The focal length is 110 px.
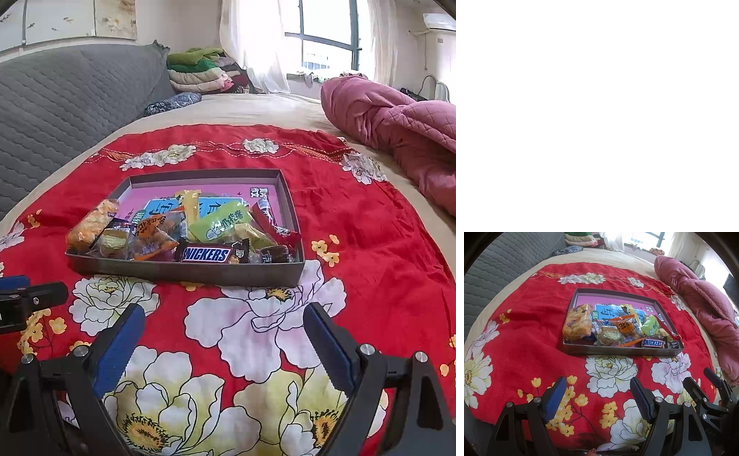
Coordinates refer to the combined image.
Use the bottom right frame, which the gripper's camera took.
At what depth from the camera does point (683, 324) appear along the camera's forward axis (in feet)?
1.095

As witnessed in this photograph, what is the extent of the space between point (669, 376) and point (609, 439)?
0.189 metres

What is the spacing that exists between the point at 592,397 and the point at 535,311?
0.827 ft

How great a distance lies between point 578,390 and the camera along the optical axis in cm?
15.5

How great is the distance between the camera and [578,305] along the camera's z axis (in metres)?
0.289

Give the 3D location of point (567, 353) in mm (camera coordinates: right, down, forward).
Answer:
(-62, 6, 203)

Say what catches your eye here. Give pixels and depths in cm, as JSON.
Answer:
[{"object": "tray", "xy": [618, 350], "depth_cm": 20.3}]

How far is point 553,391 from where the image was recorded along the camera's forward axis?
8.1 cm

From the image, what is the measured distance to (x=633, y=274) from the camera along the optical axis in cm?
49.6

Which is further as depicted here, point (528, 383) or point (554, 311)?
point (554, 311)

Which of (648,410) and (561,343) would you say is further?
(561,343)

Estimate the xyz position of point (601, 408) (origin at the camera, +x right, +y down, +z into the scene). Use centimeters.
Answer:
(0.5, 9.6, 15.6)

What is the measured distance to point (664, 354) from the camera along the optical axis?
9.03 inches

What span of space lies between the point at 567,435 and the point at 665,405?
0.470ft

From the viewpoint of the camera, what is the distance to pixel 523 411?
0.057m

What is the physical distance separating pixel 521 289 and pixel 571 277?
230mm

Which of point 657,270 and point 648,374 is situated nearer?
point 648,374

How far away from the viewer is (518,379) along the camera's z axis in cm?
15.3
